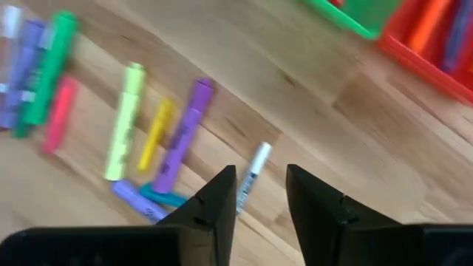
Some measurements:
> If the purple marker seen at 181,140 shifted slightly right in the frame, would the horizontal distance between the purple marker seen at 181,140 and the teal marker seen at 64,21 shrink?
No.
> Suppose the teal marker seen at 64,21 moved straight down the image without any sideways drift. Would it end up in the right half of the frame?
No.
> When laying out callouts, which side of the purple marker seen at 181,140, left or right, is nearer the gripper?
Right.
